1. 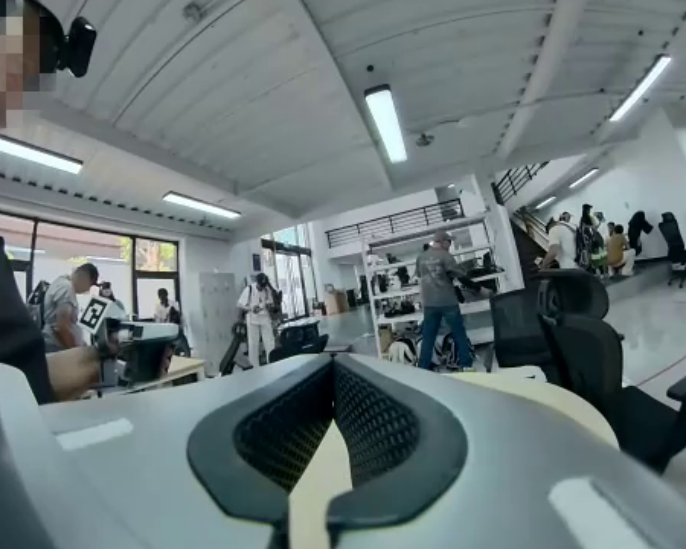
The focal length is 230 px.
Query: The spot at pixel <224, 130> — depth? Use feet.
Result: 6.0 ft
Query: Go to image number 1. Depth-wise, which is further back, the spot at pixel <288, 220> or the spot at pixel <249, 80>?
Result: the spot at pixel <288, 220>
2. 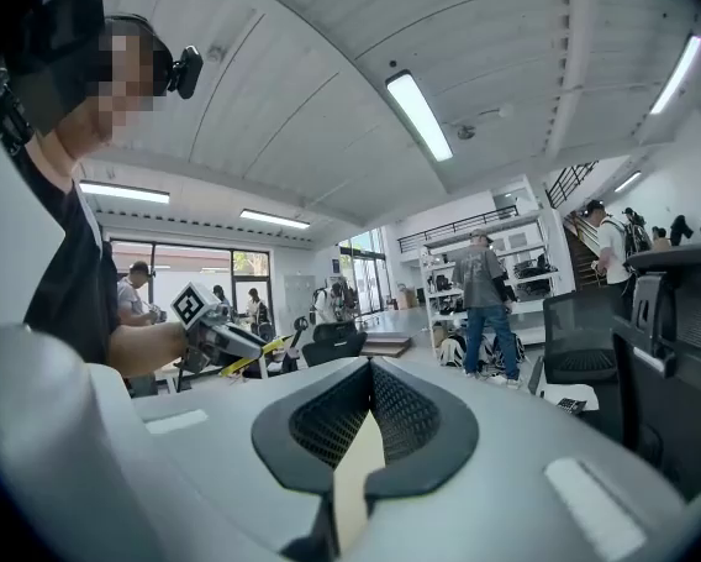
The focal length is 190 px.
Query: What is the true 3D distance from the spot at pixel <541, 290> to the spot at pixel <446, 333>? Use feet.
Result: 13.7 ft
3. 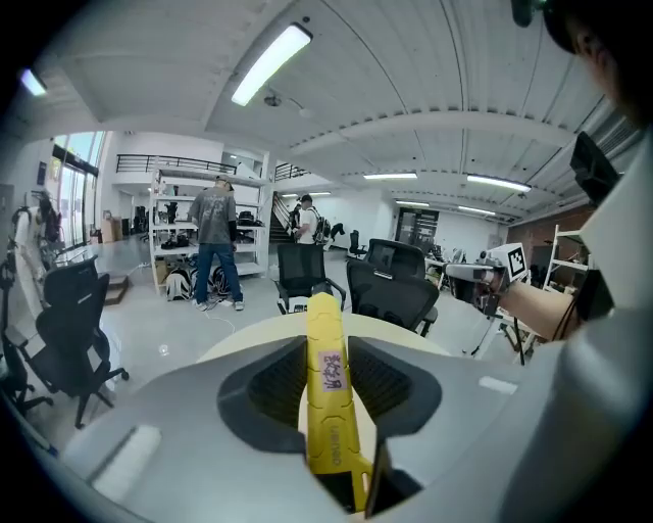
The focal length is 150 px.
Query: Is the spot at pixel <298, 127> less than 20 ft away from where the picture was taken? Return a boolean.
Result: true
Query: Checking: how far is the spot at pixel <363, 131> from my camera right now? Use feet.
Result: 6.4 ft
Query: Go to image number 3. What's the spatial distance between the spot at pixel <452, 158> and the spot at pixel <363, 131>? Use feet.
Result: 6.1 ft
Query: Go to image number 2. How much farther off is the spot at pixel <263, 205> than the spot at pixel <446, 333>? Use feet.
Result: 1.4 ft
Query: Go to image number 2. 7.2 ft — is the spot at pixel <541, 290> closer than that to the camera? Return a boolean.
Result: false
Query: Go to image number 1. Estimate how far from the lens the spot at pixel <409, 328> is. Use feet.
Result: 13.0 ft
